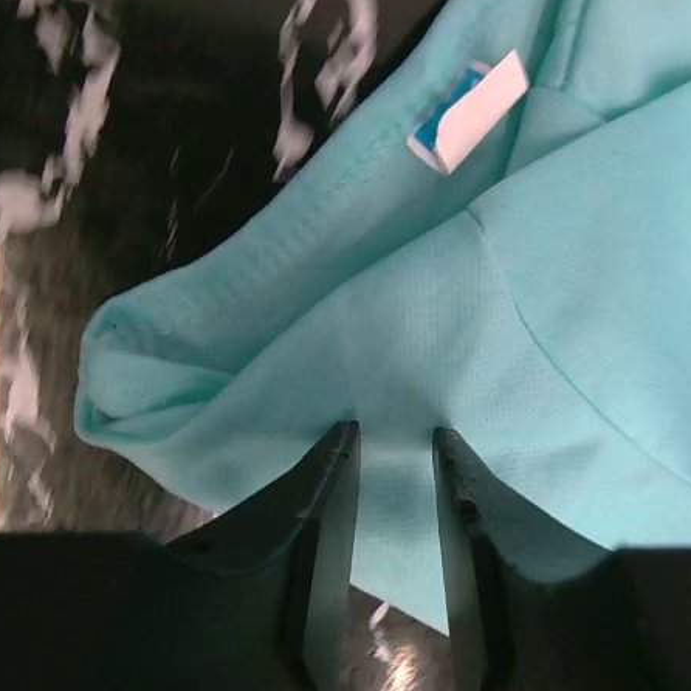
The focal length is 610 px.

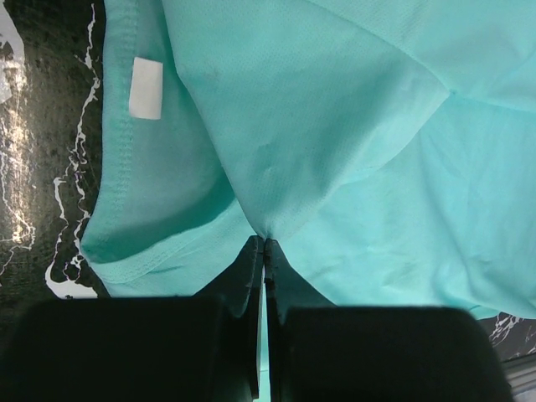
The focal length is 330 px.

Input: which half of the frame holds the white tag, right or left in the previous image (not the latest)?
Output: right
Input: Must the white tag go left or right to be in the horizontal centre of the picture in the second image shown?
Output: right
